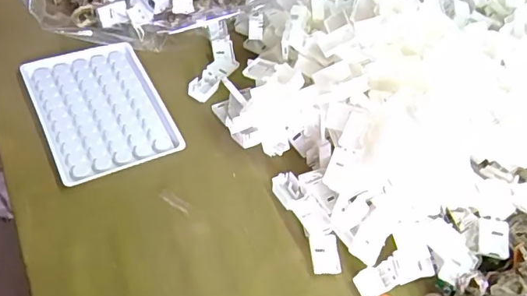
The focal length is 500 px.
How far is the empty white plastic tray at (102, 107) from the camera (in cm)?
40.4
